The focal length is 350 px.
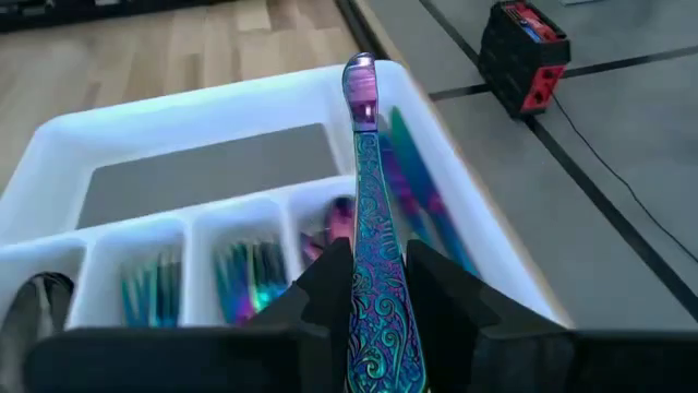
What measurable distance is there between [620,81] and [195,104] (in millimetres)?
2415

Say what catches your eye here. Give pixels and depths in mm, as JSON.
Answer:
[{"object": "knife", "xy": [364, 197], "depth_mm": 110}]

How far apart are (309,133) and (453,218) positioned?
155mm

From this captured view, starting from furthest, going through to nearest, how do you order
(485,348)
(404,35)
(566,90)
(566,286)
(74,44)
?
1. (404,35)
2. (566,90)
3. (566,286)
4. (74,44)
5. (485,348)

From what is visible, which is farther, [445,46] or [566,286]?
[445,46]

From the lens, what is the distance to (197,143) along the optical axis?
0.32 m

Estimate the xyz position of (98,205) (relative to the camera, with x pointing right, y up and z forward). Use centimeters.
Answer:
(-20.4, -0.8, 29.0)

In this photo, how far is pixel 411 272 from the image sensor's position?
0.09m

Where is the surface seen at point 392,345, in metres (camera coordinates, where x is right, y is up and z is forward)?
(0.010, -0.032, 0.076)

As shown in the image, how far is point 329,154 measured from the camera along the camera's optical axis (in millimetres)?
313

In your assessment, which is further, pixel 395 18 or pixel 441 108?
pixel 395 18

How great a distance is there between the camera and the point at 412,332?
0.258 feet

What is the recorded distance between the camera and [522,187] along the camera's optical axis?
1547mm

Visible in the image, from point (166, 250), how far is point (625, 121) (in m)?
2.20

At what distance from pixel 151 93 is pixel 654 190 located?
74.83 inches

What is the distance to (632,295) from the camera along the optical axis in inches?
48.89

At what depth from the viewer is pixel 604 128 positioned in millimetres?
1746

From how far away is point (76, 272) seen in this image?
0.736ft
